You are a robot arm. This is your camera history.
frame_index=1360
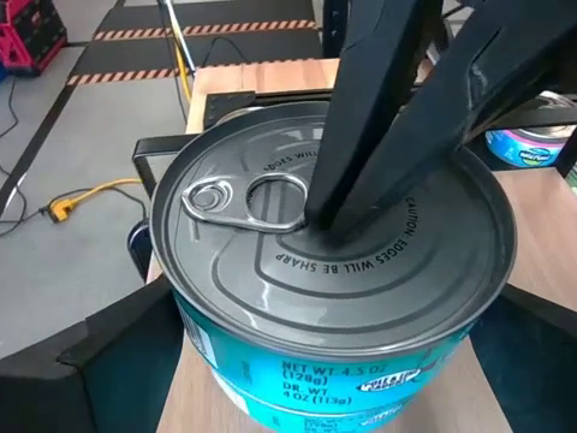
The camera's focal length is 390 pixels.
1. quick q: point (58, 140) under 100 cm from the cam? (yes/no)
No.
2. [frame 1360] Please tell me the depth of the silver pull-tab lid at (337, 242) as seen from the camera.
8.2 cm.
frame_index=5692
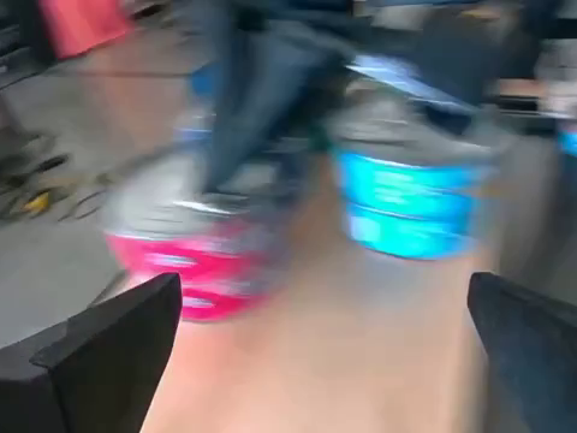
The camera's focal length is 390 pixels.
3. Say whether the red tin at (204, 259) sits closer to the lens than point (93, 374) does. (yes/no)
No.
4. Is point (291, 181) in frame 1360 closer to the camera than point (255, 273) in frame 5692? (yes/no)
Yes.
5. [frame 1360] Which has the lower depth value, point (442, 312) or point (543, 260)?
Point (442, 312).
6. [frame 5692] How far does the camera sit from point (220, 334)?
19.5 cm.
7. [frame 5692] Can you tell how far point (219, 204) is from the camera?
17.8 cm.
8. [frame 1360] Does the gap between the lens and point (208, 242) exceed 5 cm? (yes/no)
Yes.
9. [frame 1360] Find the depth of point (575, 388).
6.7 cm.
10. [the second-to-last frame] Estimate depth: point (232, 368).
8.2 cm.
